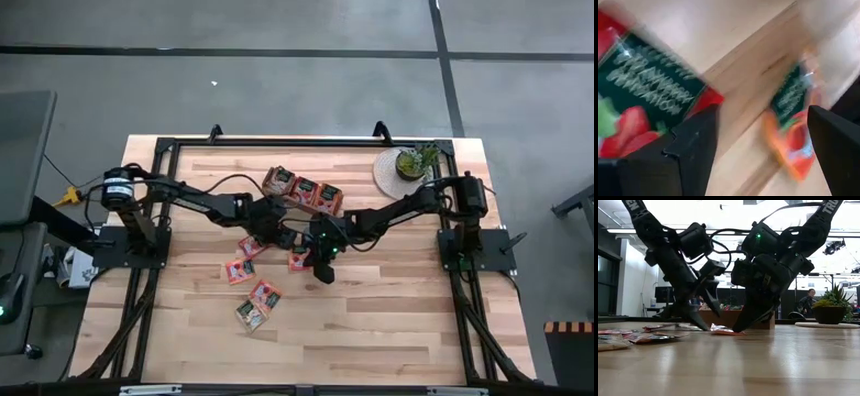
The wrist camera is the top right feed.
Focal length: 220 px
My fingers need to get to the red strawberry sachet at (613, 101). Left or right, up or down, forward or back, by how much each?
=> 6.0 centimetres left / 2.0 centimetres up / 2.5 centimetres back.
